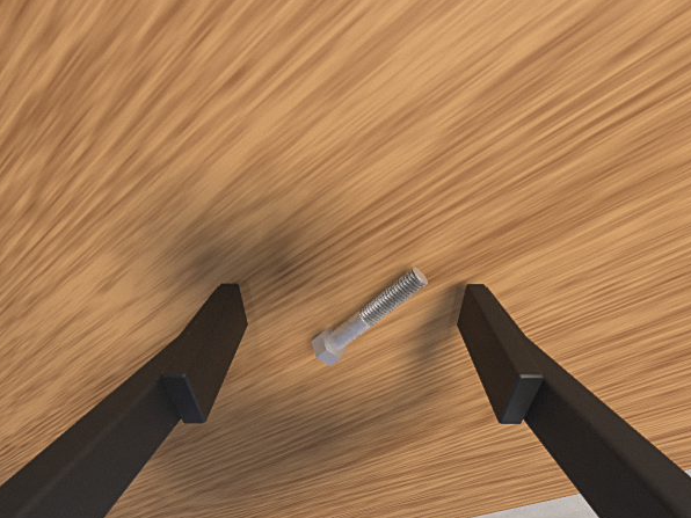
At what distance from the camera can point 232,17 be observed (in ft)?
0.240

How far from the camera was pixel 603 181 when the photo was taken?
9.0 cm

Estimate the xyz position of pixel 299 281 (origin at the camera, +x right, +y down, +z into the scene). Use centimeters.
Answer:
(-1.7, 0.8, 11.5)

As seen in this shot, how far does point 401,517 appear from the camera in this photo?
0.231 m

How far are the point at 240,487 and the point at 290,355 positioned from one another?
146 mm

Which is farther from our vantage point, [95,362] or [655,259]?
[95,362]

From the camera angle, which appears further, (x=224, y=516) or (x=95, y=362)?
(x=224, y=516)

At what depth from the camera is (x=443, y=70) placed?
0.251 ft

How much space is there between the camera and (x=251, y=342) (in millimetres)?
134

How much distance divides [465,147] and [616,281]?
8.1 centimetres

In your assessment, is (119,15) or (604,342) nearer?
(119,15)

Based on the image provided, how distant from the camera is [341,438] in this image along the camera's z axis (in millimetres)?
174

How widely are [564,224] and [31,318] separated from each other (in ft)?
0.700

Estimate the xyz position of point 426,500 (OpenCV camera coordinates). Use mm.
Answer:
(58, 172, 213)

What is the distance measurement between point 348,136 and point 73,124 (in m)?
0.080

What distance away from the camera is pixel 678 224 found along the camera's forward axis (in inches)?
3.77

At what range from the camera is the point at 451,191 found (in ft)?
0.307
